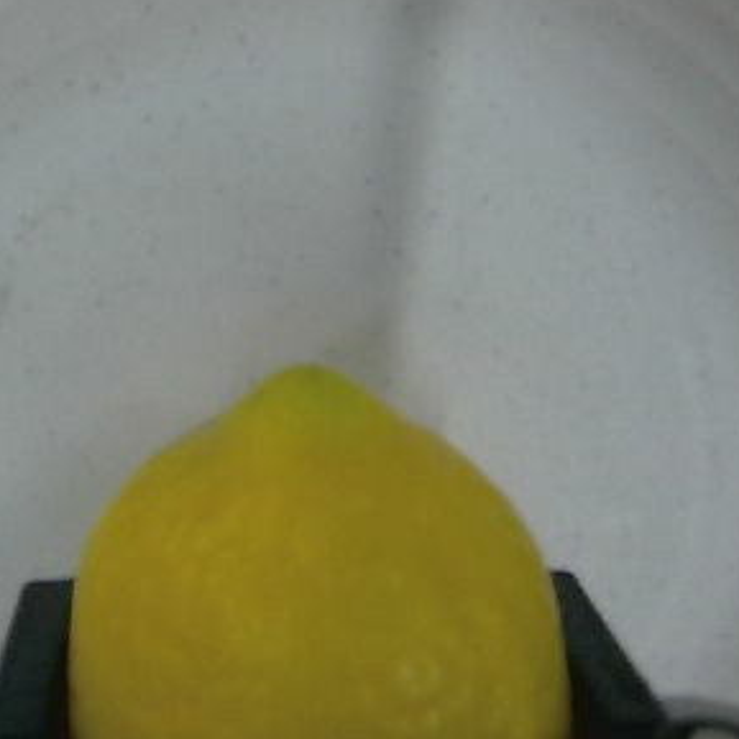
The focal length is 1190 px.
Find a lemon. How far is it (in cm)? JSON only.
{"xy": [318, 620], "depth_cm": 11.9}
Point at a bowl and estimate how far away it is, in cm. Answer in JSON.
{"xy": [443, 67], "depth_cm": 15.6}
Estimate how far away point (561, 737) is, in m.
0.123
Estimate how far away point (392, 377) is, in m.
0.165
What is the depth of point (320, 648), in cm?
11.8
